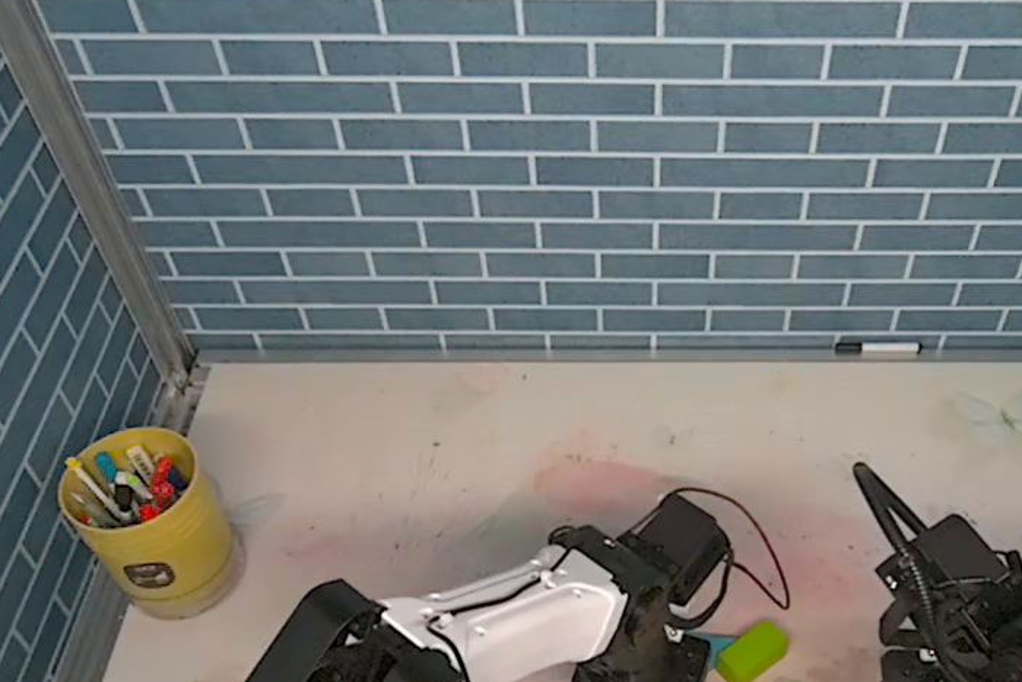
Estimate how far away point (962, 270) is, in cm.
118.1
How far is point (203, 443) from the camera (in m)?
1.16
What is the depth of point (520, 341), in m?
1.27
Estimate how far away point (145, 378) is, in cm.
122.3
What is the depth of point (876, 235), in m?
1.14
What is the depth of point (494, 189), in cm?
109.9
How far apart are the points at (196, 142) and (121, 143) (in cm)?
7.3
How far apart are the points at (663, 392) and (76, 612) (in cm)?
64.5
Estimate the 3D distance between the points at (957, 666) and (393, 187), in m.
0.76
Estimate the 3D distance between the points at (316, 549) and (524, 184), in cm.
42.5
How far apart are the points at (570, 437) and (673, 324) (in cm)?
19.4
